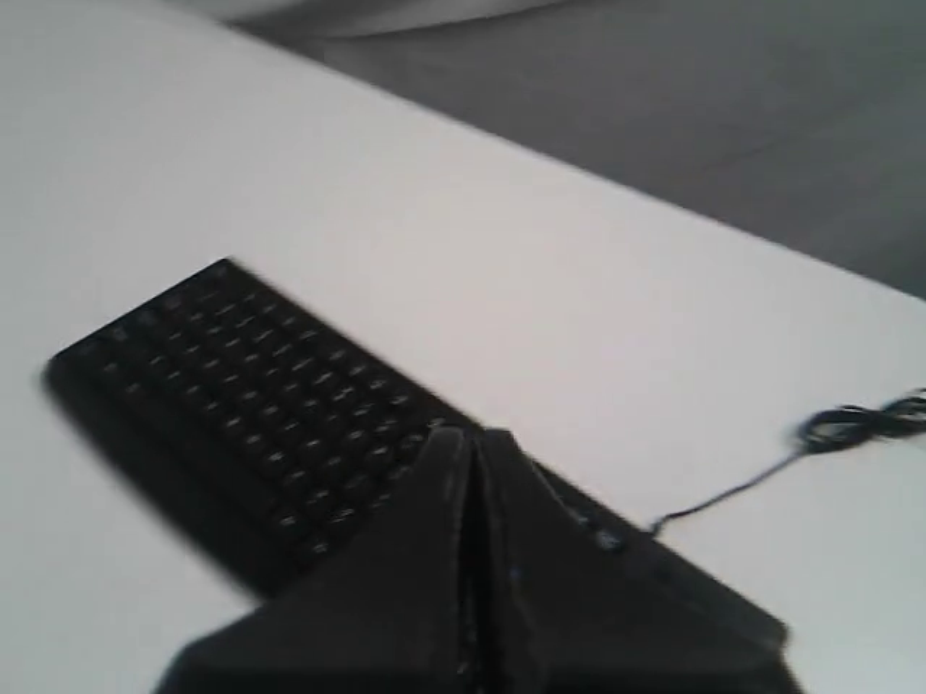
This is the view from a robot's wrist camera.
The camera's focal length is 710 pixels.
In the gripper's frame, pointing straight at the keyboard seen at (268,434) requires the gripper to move down.
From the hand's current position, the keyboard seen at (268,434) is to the left.
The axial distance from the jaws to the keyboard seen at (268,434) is 0.262 m.
